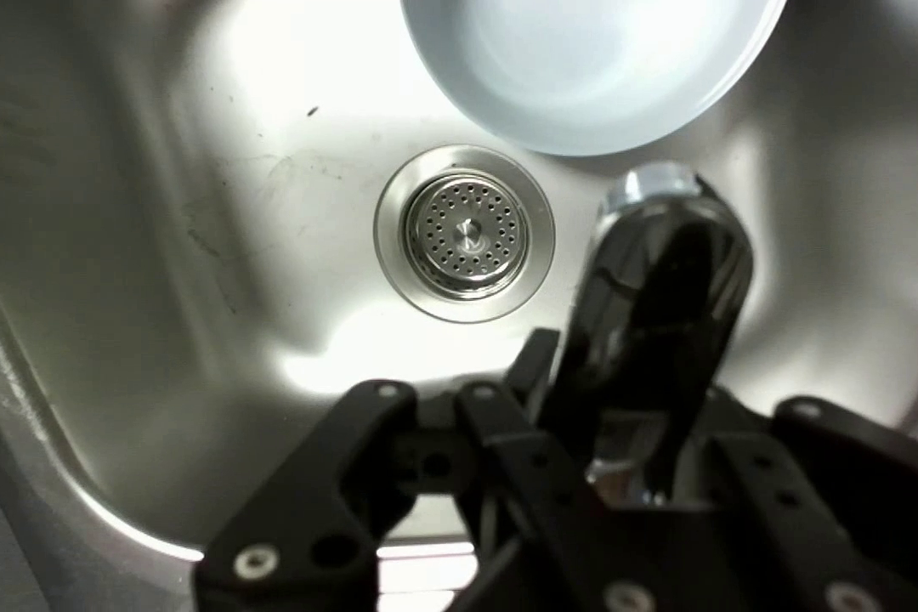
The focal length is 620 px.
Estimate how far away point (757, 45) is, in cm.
27.7
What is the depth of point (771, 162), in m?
0.334
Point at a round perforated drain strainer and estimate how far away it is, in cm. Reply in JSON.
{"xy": [463, 219], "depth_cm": 39.8}
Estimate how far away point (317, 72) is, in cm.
38.2
